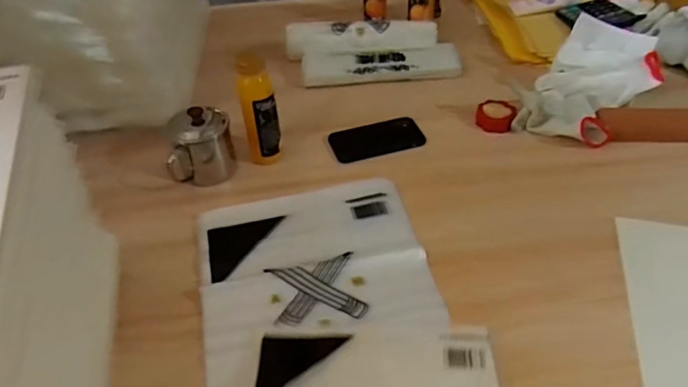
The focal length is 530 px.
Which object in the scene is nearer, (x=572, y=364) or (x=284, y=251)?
(x=572, y=364)

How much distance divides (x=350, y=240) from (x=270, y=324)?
15.9cm

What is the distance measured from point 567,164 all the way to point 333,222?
0.363m

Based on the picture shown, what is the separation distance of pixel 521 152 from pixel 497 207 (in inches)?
4.99

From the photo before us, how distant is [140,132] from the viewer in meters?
0.870

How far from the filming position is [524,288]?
64.5 centimetres

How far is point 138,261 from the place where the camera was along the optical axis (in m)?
0.666

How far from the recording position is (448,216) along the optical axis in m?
0.754

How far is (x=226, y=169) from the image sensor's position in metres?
0.811

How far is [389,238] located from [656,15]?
75.3 centimetres

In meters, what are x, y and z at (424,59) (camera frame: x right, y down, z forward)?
(0.147, -0.245, 0.978)

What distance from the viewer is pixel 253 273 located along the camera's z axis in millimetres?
676

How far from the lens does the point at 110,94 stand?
839mm

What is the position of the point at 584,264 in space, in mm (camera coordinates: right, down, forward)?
(297, 88, 659)

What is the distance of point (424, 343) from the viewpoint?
58.7 centimetres

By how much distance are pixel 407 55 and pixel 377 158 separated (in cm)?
26.2

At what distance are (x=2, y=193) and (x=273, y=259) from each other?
0.371 metres

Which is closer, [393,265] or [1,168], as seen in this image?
[1,168]

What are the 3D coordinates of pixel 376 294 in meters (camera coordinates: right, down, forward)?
(0.039, 0.121, 0.642)

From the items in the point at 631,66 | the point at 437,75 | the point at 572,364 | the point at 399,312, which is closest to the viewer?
the point at 572,364

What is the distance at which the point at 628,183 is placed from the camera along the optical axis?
2.475 feet

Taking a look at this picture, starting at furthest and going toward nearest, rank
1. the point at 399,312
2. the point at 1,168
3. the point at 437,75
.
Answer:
the point at 437,75 > the point at 399,312 > the point at 1,168

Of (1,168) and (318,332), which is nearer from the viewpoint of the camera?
(1,168)
